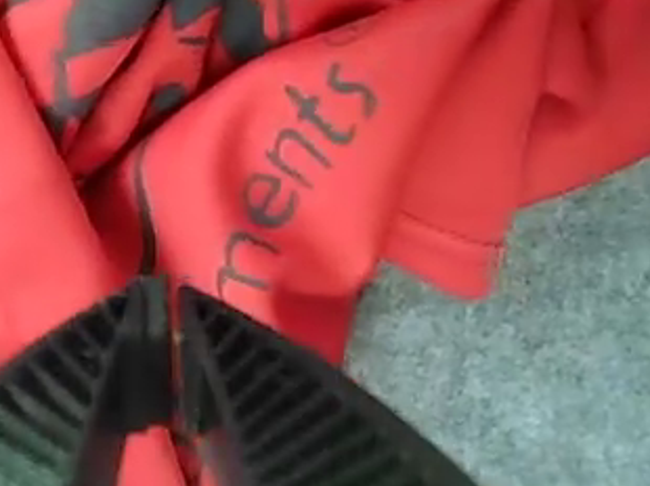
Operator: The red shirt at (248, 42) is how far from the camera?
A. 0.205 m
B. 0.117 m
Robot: A.
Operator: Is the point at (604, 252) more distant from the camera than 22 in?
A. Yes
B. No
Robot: B.
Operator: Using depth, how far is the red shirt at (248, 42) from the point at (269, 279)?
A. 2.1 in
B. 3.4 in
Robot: A.
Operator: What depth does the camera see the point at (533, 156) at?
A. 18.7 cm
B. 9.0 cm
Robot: A.
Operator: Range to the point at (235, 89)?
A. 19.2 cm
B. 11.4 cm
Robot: A.
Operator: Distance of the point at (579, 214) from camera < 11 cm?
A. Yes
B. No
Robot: B.
